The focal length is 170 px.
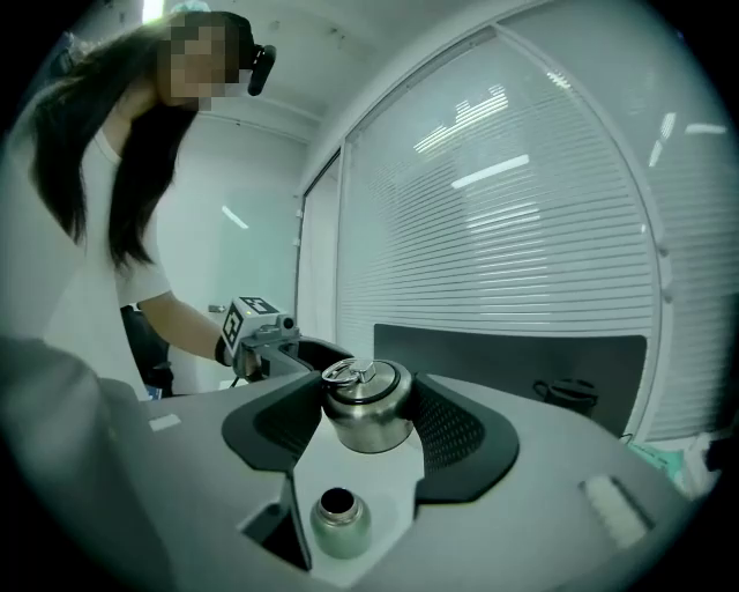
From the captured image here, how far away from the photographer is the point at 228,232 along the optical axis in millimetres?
1399

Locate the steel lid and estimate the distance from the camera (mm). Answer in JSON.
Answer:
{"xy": [365, 404], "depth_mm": 75}

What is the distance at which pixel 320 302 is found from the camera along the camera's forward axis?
6.042 ft

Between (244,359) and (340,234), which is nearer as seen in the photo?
(244,359)

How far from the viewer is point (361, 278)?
82.1cm

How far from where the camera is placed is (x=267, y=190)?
161.8 centimetres

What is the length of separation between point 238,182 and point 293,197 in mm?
650

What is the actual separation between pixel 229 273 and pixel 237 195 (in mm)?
830

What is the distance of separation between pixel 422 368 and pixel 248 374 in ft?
1.533

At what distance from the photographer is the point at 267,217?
1.614 metres

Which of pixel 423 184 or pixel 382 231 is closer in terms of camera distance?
pixel 423 184

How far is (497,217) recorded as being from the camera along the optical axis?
1.268ft

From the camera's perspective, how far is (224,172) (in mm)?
1342

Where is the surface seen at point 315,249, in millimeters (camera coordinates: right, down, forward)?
(-559, -405, 1725)

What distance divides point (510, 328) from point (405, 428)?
419 mm

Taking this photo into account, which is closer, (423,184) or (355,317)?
(423,184)

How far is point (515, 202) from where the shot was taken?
1.131 feet

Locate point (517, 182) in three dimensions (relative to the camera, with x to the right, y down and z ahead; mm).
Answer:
(391, -281, 333)

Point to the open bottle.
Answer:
(337, 519)
